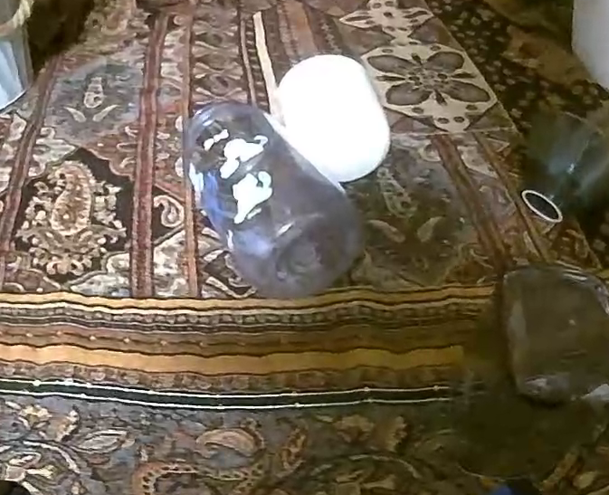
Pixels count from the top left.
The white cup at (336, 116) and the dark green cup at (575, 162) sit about 156 mm from each other.
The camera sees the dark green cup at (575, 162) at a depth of 327 mm.
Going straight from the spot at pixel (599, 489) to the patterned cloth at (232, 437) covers 195 mm.
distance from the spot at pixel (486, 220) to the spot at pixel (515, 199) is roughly 33 mm
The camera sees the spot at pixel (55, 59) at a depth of 503 mm.
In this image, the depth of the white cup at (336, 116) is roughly 337 mm.
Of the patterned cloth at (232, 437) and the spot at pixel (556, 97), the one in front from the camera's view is the patterned cloth at (232, 437).
